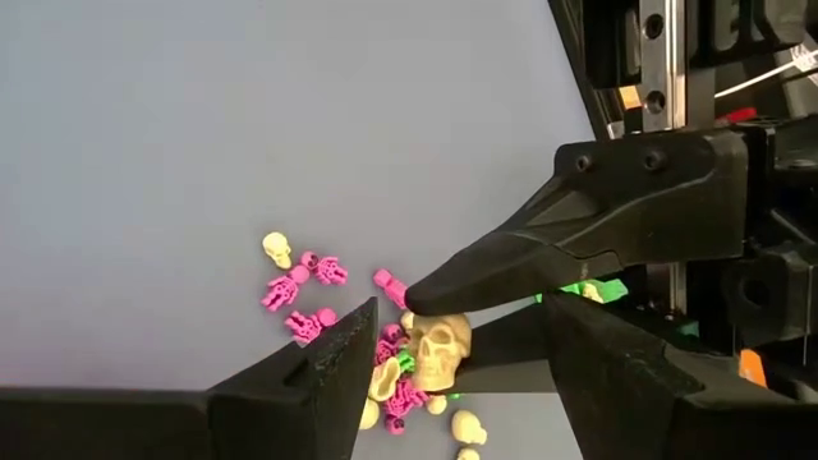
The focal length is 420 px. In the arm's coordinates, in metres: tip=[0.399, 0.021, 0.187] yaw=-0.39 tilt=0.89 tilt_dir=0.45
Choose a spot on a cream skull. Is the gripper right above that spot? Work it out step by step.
Cream skull: pixel (437, 352)
Spot straight below the gripper: (451, 306)
Offset right in the picture ~ -0.006 m
Offset up in the picture ~ -0.011 m
Picture right, in the arm's axes = (cos(yaw), sin(yaw)) = (cos(-0.39), sin(-0.39)) = (0.925, -0.380)
Picture up, in the arm's axes = (-sin(yaw), cos(yaw)) = (0.380, 0.925)
Move = offset right * picture right + offset up * picture up = -0.006 * (0.925, -0.380) + (-0.011) * (0.380, 0.925) = (-0.010, -0.008) m
Target = tip + move = (0.399, 0.021) + (-0.010, -0.008) = (0.389, 0.013) m
Length of the move = sqrt((-0.010)**2 + (-0.008)**2) = 0.013 m
Lined up (within 0.02 m)? 0.013 < 0.02, so yes
